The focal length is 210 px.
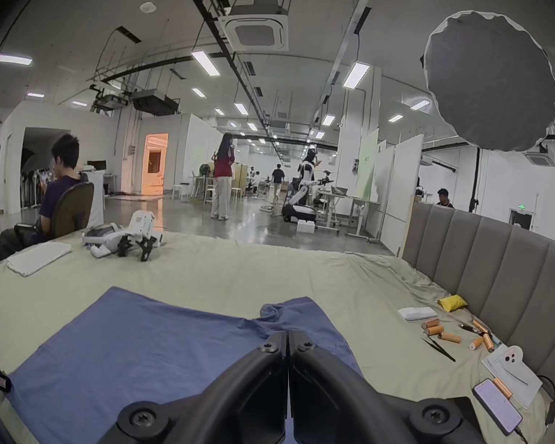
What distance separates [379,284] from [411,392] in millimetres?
495

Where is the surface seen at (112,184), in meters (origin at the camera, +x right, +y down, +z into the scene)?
(-5.752, -1.457, 5.750)

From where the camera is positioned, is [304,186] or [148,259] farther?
[304,186]

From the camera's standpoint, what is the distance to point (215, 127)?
7.333 meters

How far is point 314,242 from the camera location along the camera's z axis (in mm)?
3049

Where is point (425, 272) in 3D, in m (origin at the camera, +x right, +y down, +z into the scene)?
(0.715, 0.230, 0.809)

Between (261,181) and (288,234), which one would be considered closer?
(288,234)

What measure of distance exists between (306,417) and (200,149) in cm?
796.1

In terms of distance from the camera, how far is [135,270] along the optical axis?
0.615 m

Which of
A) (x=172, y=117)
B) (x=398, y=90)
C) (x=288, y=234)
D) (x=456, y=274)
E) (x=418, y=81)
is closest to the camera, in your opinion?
(x=456, y=274)

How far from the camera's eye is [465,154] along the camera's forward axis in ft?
17.813

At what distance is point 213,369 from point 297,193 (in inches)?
159.85

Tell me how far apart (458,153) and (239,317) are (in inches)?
364.70

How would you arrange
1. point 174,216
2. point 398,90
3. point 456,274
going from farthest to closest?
point 398,90, point 174,216, point 456,274

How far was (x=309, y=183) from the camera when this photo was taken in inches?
159.66

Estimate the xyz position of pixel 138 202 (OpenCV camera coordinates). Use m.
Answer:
(-3.944, -0.646, 5.079)

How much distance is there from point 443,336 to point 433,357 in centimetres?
10.5

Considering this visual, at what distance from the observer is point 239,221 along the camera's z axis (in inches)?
151.98

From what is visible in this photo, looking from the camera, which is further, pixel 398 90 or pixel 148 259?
pixel 398 90

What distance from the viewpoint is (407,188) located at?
246.7 centimetres

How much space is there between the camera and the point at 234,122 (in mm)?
7334

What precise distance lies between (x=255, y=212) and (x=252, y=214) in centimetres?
24.7

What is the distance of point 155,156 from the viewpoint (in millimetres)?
6501
